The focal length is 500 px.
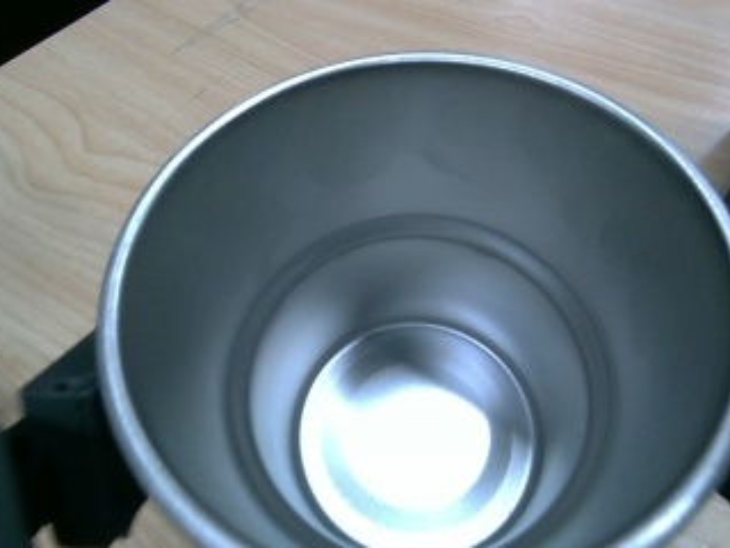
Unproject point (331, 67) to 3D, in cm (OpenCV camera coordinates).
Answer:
(-0.5, -3.1, 7.5)

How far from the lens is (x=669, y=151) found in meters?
0.06

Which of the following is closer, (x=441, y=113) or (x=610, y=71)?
(x=441, y=113)

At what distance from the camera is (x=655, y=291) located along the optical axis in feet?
0.22

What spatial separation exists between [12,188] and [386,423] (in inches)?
7.10

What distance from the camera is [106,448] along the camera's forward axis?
0.06 meters

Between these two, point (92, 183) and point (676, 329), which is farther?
point (92, 183)

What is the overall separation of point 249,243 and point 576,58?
18.6 cm

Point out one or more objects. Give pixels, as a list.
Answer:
- steel cup [430,309]

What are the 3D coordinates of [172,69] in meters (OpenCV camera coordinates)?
(-0.089, -0.094, 0.229)

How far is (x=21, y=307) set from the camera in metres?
0.17

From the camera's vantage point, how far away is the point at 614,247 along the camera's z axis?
0.238ft

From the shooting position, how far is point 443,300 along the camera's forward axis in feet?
0.35

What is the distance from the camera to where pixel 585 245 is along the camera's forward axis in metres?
0.08

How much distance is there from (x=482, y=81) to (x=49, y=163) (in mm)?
195

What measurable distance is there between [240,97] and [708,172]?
183 millimetres

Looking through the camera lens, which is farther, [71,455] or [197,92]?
[197,92]

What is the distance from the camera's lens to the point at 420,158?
93 millimetres
